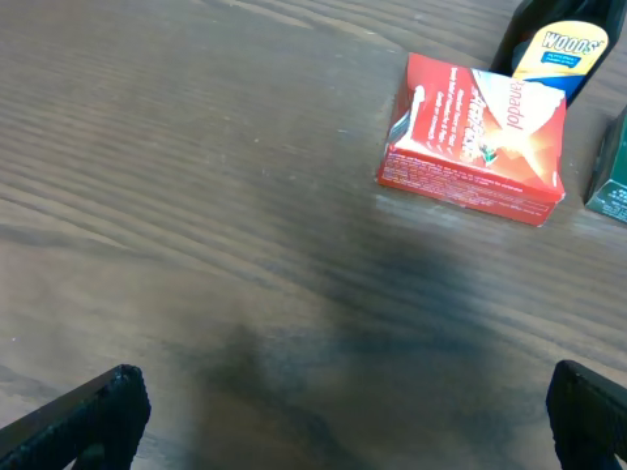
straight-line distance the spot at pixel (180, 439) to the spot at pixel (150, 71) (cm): 20.5
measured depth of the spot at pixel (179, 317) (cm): 18.8
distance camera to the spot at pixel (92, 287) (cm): 19.4
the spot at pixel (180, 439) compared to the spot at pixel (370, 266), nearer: spot at pixel (180, 439)
